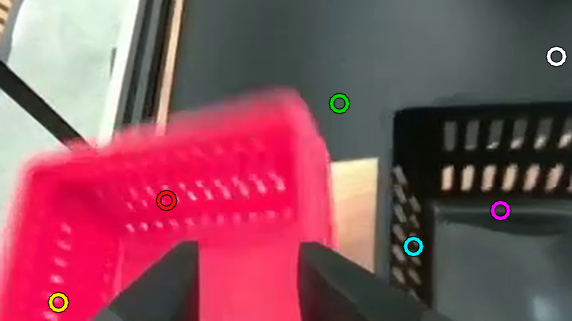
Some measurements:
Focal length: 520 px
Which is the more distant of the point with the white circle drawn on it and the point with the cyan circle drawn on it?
point with the white circle drawn on it

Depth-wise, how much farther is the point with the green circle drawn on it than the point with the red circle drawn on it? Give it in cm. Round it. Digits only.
10

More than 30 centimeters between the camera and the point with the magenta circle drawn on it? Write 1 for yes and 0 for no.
0

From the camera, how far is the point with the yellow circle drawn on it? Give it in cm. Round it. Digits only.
19

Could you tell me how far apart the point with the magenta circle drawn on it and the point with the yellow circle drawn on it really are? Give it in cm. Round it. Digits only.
18

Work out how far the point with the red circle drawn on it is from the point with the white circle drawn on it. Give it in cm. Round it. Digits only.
21

